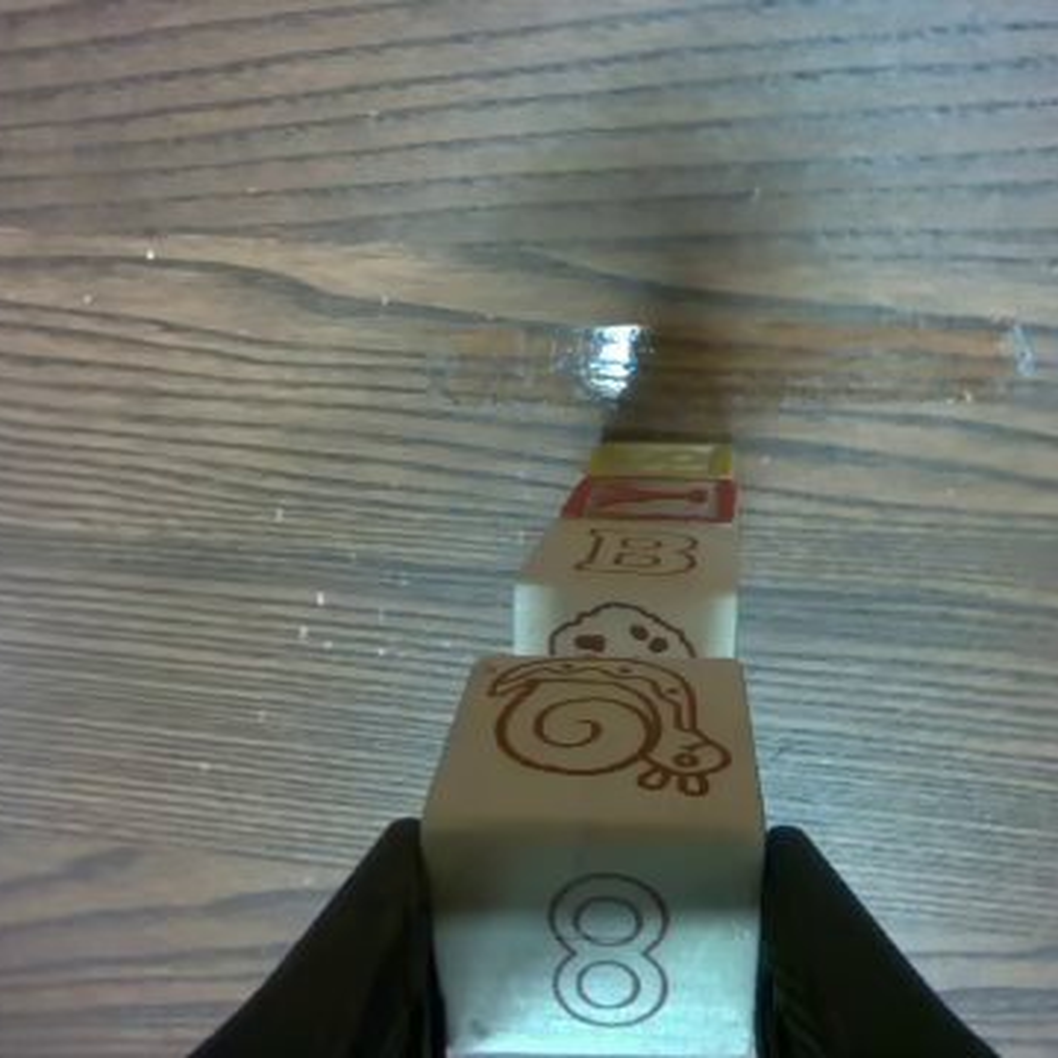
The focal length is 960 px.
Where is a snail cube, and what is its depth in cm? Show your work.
Position in the image: (595, 794)
Endpoints: (427, 858), (759, 858)
Span in the image = 759 - 427 = 332 px
Real span ≈ 2.9 cm
Depth = focal length · real span / span in the image = 960 · 2.9 / 332 = 8.4 cm
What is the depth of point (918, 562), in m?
0.22
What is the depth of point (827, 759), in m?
0.23
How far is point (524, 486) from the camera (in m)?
0.22
